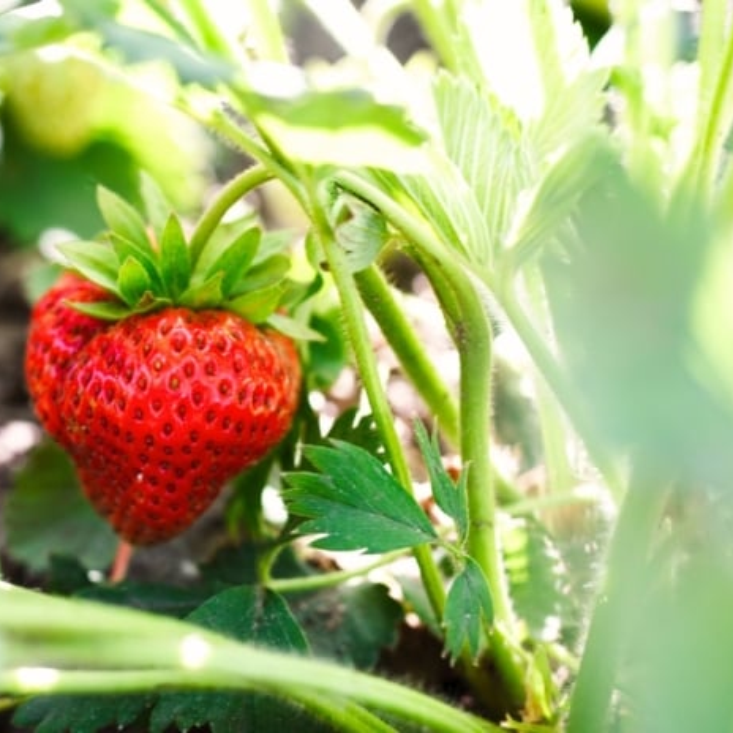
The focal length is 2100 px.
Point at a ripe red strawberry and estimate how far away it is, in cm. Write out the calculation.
Pixel: (161, 368)
Opposite edges: (120, 567), (177, 220)
Span in the image = √((177 − 120)² + (567 − 220)²) = 352 px
True span ≈ 5.0 cm
Distance = focal length × true span ÷ span in the image = 2100 × 5.0 ÷ 352 = 29.8 cm
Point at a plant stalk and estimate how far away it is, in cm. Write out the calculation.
Pixel: (479, 458)
Opposite edges: (451, 269), (514, 708)
Span in the image = √((514 − 451)² + (708 − 269)²) = 443 px
True span ≈ 5.9 cm
Distance = focal length × true span ÷ span in the image = 2100 × 5.9 ÷ 443 = 28.0 cm
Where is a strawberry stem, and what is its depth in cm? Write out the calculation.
Pixel: (375, 394)
Opposite edges: (318, 204), (441, 618)
Span in the image = √((441 − 318)² + (618 − 204)²) = 432 px
True span ≈ 5.7 cm
Distance = focal length × true span ÷ span in the image = 2100 × 5.7 ÷ 432 = 27.7 cm
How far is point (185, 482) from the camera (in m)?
0.303
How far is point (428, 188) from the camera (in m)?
0.264
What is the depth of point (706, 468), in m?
0.190
